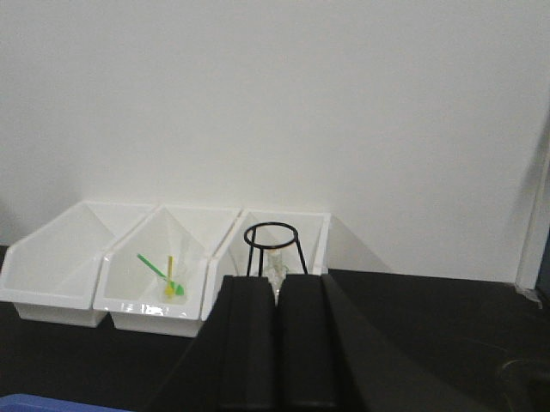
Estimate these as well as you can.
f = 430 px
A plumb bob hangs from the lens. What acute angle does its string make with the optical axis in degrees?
66°
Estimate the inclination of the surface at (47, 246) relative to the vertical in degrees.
4°
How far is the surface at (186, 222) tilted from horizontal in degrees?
85°
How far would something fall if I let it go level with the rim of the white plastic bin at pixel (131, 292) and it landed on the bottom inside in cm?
10.1 cm
